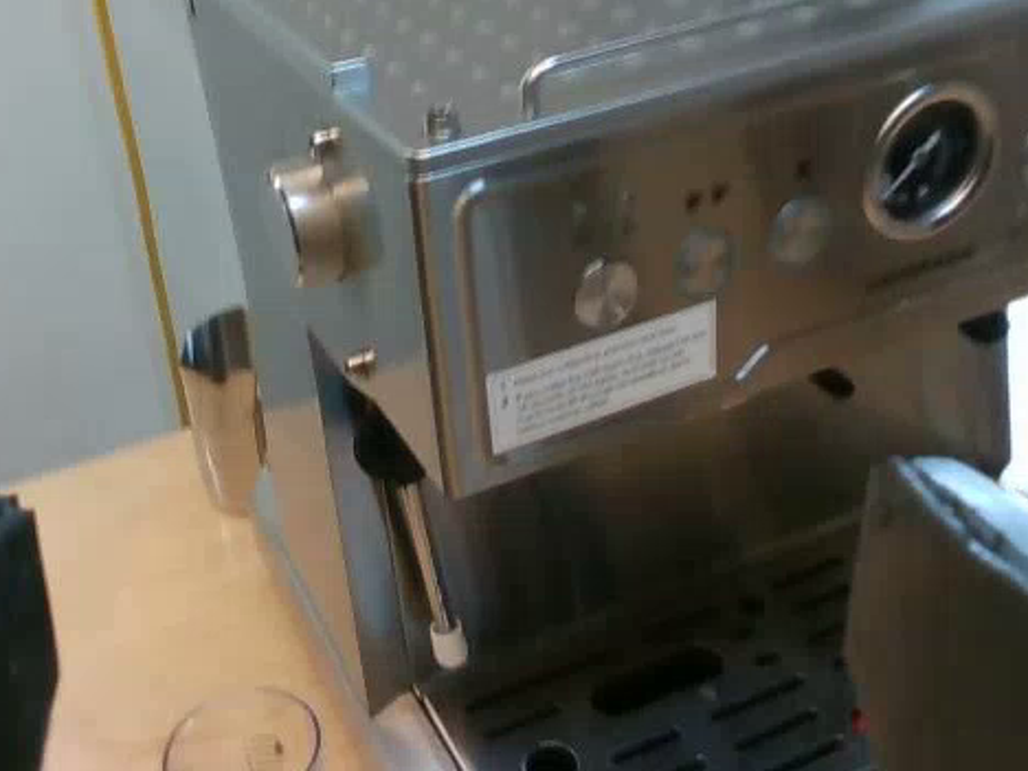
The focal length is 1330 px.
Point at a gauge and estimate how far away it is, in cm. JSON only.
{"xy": [934, 150], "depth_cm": 37.4}
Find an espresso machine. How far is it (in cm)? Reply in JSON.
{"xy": [655, 161], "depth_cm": 33.8}
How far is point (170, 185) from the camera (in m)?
1.20
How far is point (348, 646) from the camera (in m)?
0.53
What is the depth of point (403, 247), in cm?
33.6
